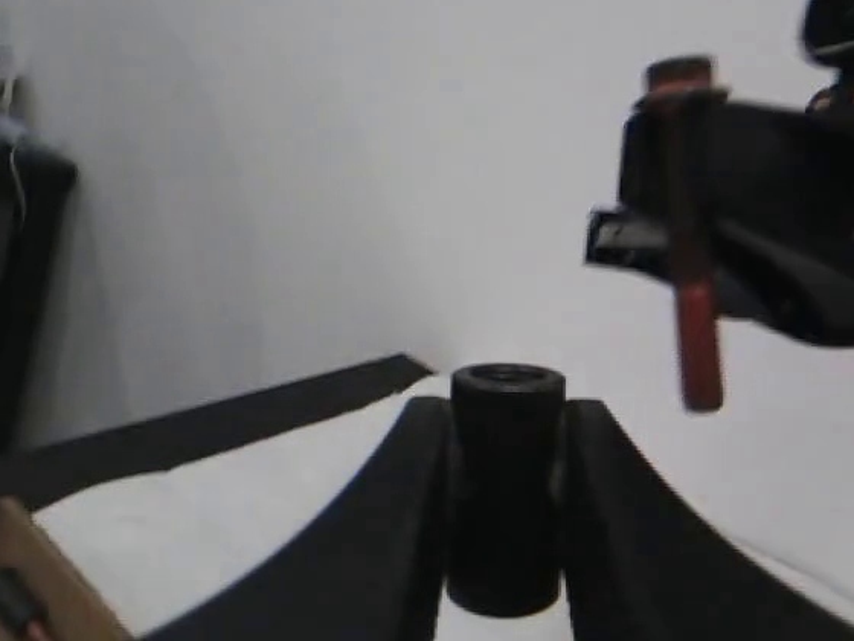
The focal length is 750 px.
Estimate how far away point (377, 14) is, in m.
0.52
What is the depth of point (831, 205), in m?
0.17
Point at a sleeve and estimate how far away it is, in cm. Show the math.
Position in the image: (507, 489)
Opposite edges: (453, 489), (558, 491)
Apparent size = sqrt((558 - 453)**2 + (491 - 489)**2) = 105 px
True size ~ 1.4 cm
Distance from the camera = focal length * true size / apparent size = 750 * 1.4 / 105 = 10.0 cm
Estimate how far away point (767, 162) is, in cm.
15.8
